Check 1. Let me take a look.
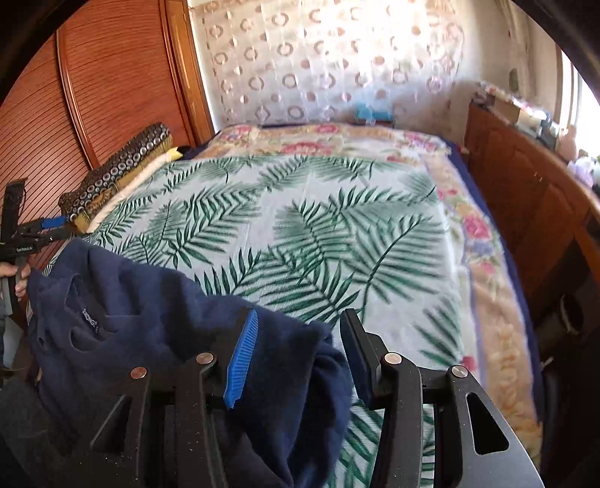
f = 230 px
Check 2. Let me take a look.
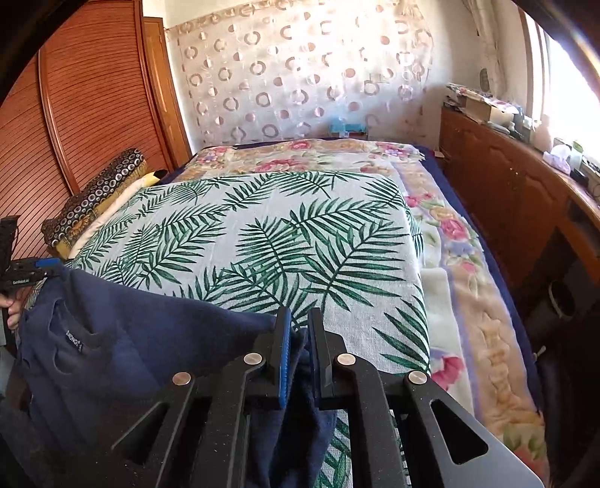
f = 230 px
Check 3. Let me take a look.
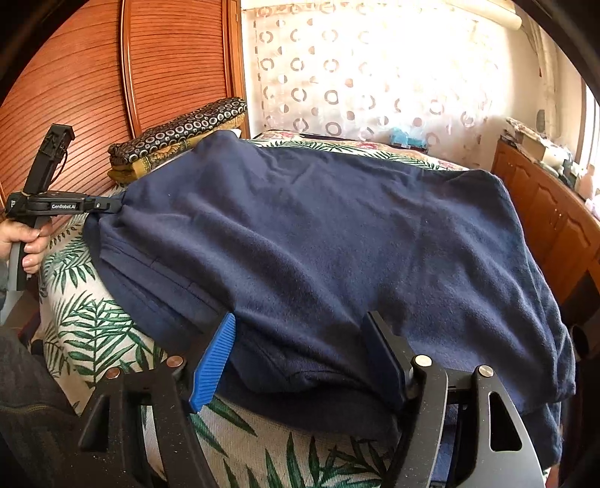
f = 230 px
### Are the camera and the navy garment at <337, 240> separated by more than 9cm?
yes

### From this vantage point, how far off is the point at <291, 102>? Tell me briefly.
It's roughly 189cm from the lens.

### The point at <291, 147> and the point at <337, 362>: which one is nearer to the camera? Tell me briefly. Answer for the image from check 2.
The point at <337, 362>, it seems.

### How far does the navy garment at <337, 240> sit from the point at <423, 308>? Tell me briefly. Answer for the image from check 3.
Around 9cm.

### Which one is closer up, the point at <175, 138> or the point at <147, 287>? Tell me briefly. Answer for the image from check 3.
The point at <147, 287>.

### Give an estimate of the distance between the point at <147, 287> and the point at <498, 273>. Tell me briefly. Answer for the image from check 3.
I get 27cm.

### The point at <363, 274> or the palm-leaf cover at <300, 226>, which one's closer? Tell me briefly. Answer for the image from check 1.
The point at <363, 274>.

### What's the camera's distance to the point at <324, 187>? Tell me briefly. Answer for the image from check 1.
Looks like 30cm.

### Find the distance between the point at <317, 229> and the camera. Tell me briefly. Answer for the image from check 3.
About 20cm.

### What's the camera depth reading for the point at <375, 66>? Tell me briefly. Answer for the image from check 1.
Depth: 135cm.

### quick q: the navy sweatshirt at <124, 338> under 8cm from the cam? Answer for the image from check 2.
no

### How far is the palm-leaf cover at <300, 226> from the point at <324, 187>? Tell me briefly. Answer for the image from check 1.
Roughly 8cm in a straight line.

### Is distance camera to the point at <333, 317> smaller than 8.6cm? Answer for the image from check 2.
no

